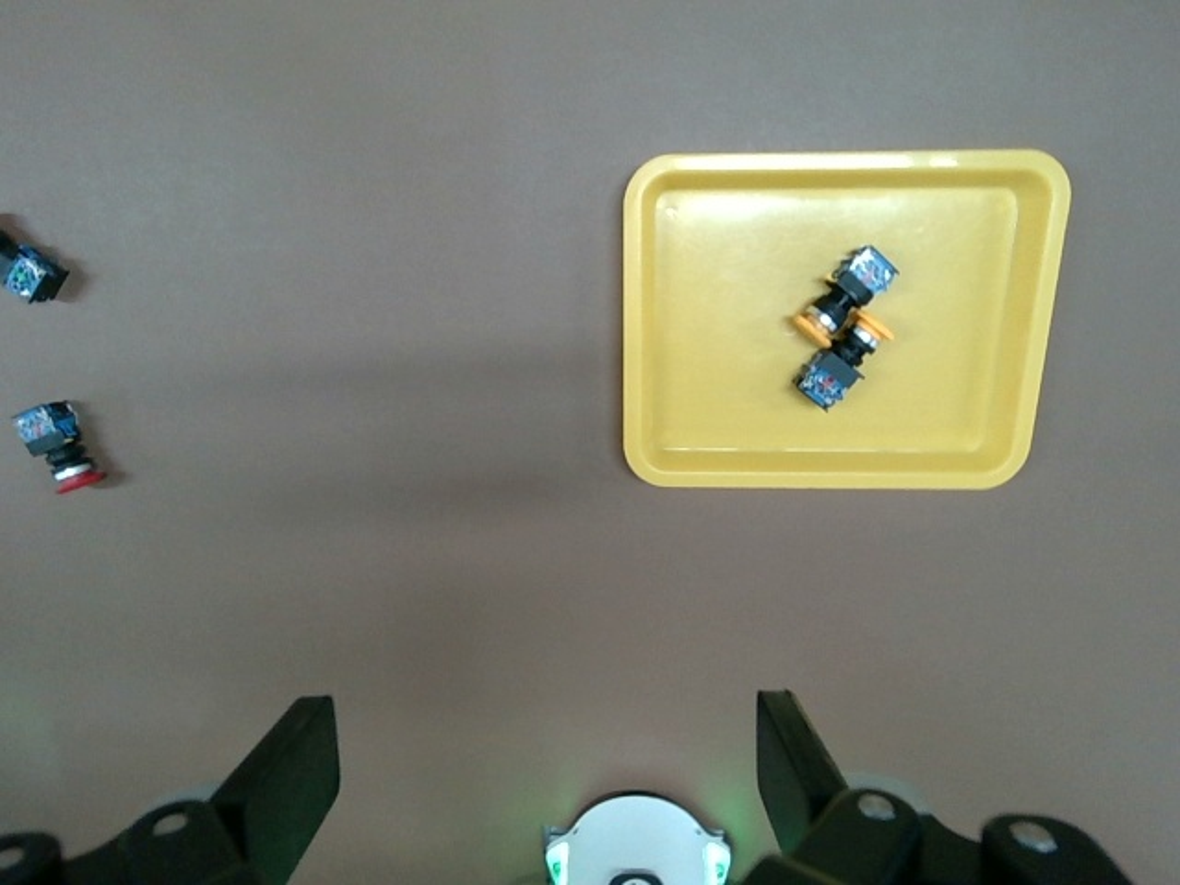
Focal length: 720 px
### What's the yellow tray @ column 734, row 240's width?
33.4 cm.

